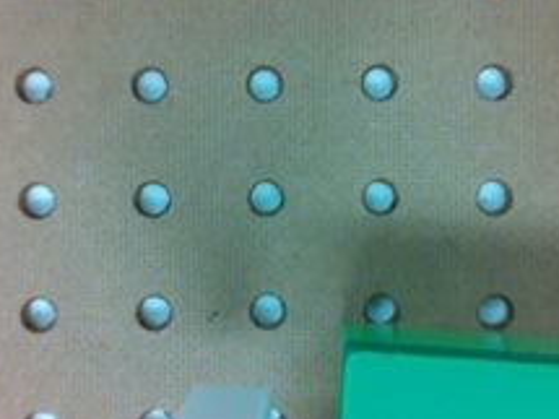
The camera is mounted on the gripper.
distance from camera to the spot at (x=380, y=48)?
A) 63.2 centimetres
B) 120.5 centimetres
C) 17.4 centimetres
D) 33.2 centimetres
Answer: C
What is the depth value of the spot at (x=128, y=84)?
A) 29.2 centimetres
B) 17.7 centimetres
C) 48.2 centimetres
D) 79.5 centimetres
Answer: B
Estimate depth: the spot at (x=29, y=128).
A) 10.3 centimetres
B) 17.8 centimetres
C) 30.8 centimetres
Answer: B
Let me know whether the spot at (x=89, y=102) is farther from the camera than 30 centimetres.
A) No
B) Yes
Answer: A
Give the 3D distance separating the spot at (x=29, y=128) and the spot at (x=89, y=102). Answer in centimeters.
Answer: 1.4 centimetres.
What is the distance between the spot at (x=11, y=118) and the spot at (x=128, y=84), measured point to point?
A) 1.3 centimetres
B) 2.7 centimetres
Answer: B
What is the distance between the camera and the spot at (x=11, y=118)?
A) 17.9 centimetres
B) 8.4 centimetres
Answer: A
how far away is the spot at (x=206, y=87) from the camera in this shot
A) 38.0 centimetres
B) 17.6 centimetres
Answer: B
